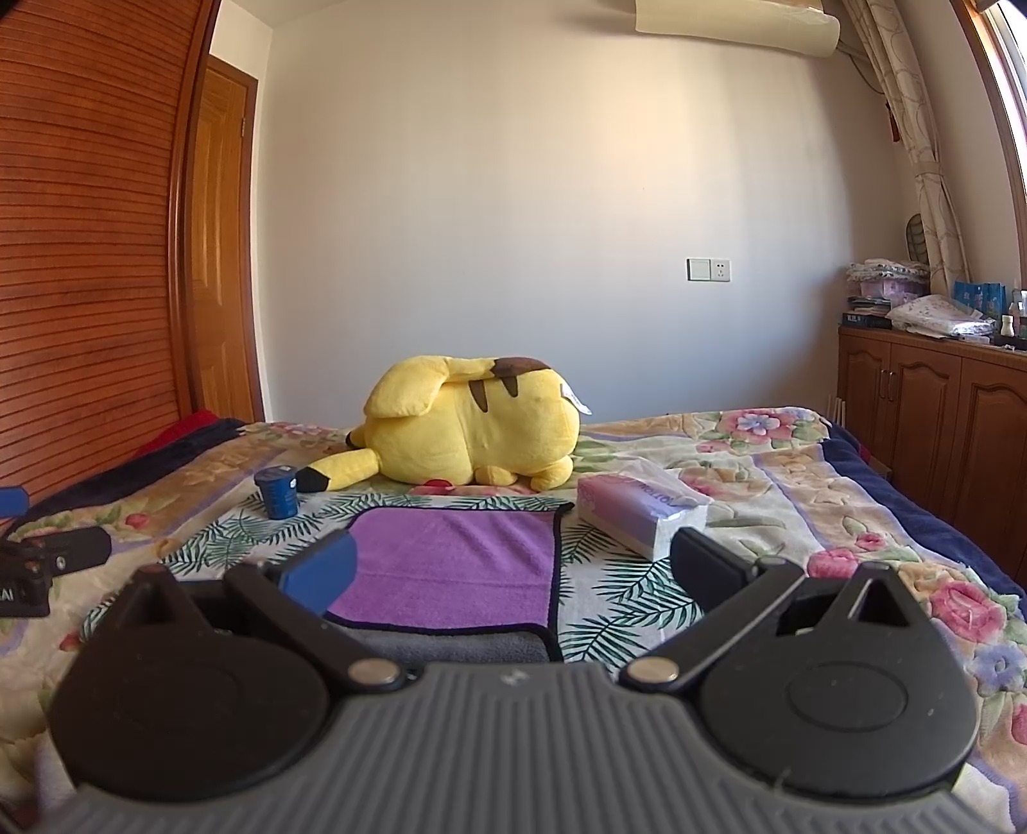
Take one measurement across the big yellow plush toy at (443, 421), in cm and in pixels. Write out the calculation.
Actual size ≈ 21.0 cm
Edge pixels: (443, 356), (444, 480)
Apparent size = √((444 − 443)² + (480 − 356)²) = 124 px
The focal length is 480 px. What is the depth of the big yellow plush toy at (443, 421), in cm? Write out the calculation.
Depth = focal length × actual size ÷ apparent size = 480 × 21.0 ÷ 124 = 81.3 cm
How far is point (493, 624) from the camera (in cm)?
39.0
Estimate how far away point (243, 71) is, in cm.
143.5
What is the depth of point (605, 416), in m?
1.77
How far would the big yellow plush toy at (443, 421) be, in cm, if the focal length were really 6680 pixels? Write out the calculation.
Depth = focal length × actual size ÷ apparent size = 6680 × 21.0 ÷ 124 = 1131.3 cm
